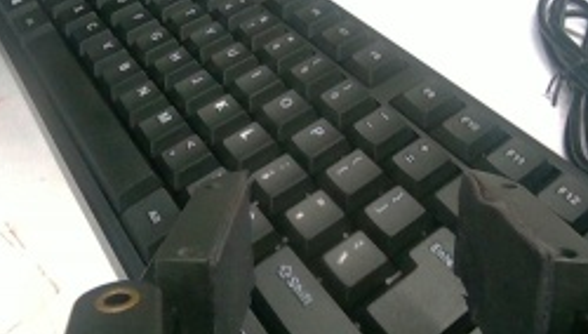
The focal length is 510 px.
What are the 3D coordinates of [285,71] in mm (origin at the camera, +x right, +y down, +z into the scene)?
(-3, -37, 198)

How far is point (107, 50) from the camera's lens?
0.713 feet

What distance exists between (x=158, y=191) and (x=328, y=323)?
71 mm

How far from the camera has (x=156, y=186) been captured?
17.1 cm

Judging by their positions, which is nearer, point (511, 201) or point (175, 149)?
point (511, 201)

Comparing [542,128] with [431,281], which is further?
[542,128]

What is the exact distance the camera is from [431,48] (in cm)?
22.9

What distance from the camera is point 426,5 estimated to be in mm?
249

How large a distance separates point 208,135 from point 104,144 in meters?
0.038

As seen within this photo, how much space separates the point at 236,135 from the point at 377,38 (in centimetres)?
7.2

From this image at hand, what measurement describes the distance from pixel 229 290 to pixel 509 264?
4.4 centimetres

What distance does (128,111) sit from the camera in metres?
0.192

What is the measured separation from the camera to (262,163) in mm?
170

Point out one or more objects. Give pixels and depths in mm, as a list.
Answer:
- keyboard [201, 52]: 209 mm

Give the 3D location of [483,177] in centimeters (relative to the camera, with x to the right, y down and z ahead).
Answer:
(3.5, 0.2, 9.3)

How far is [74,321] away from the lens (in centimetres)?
6.5

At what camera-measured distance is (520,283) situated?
0.074 m

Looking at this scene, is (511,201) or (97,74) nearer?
(511,201)
